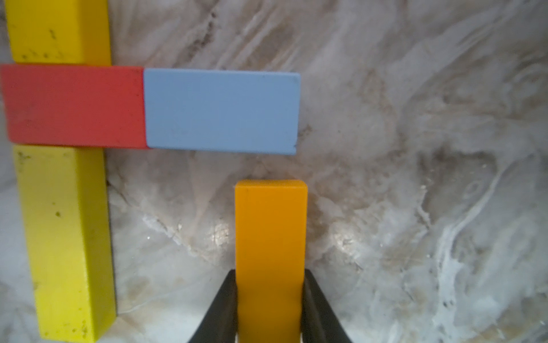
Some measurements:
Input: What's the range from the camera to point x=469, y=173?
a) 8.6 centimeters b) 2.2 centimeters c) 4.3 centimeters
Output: a
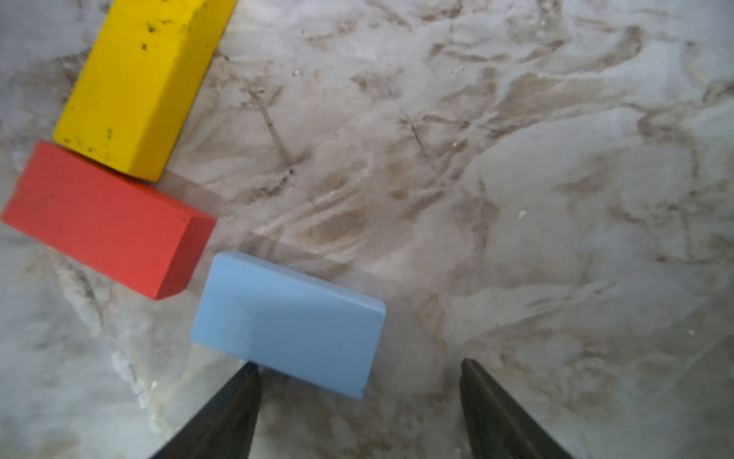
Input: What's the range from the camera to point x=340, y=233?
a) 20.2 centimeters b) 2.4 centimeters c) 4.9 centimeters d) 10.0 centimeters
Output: d
